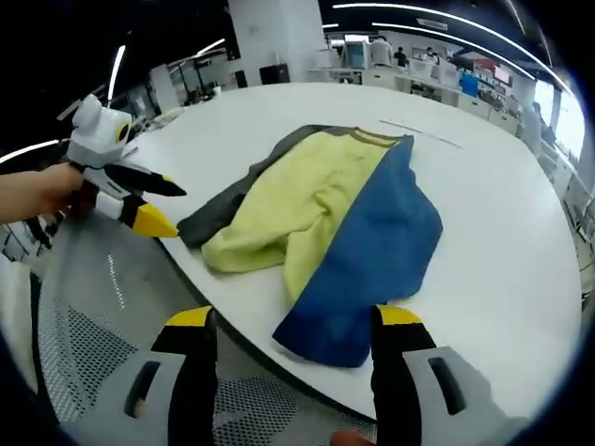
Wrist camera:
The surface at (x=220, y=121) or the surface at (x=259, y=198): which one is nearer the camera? Closer: the surface at (x=259, y=198)
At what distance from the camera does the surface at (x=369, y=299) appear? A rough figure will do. The surface at (x=369, y=299) sits about 148 mm away.
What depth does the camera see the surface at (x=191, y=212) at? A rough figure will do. Looks like 303 mm.
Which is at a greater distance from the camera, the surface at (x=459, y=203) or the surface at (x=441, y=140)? That's the surface at (x=441, y=140).
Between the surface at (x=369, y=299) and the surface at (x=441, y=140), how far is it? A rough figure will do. About 477 mm, straight-line.
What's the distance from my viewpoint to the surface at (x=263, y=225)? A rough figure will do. Its depth is about 217 mm.
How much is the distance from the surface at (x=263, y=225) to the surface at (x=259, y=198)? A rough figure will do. 45 mm or so.
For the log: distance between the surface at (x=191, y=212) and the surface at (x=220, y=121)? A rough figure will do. My estimate is 547 mm.
